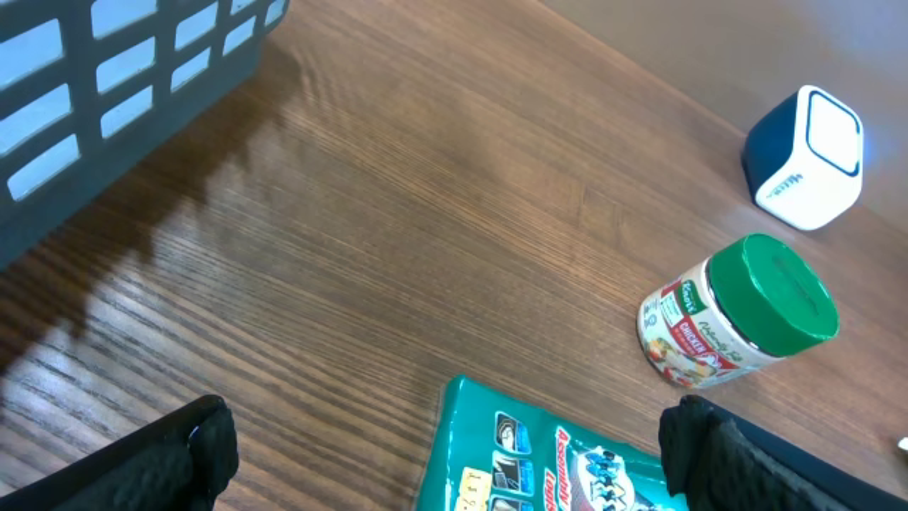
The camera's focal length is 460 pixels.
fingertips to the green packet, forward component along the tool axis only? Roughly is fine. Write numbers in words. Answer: Sixty-six millimetres.
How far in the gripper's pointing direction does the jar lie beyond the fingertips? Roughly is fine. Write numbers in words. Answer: One hundred twenty-seven millimetres.
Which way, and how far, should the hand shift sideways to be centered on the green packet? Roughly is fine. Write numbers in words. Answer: Right: twenty-eight millimetres.
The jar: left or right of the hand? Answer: Right.
